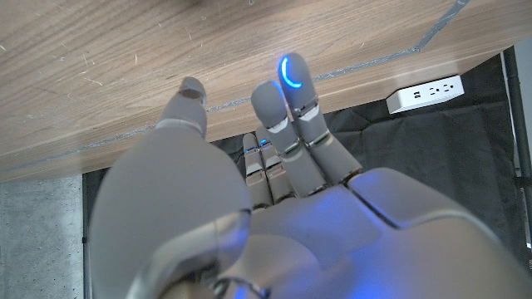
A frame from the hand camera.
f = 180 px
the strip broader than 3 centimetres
yes

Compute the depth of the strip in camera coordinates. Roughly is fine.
46 centimetres

